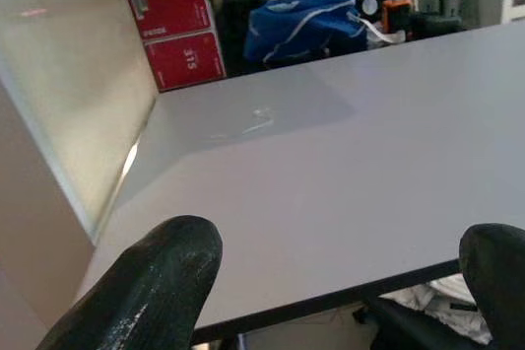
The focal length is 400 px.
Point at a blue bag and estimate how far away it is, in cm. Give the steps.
Position in the image: (306, 27)
Edge pixels: (245, 38), (357, 17)
Apparent size = sqrt((357 - 245)**2 + (38 - 17)**2) = 114 px
Physical size ~ 27.7 cm
Distance = focal length * physical size / apparent size = 400 * 27.7 / 114 = 97.2 cm
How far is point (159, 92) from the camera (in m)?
0.899
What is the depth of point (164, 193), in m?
0.416
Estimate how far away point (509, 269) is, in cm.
8.1
